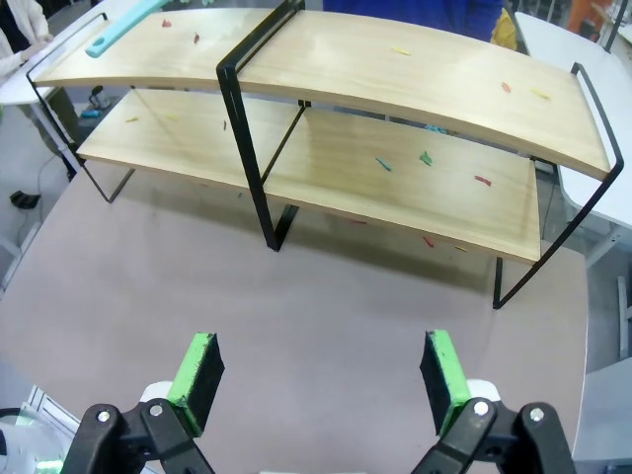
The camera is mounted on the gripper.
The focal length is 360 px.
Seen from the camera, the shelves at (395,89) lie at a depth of 312 millimetres.
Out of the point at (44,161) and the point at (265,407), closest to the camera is the point at (265,407).
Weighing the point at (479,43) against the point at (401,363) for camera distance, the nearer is the point at (479,43).
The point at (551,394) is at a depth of 464 millimetres.
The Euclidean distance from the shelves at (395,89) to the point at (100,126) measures 590 millimetres.
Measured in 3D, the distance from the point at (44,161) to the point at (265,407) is 2716 millimetres.
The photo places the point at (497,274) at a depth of 580 millimetres.
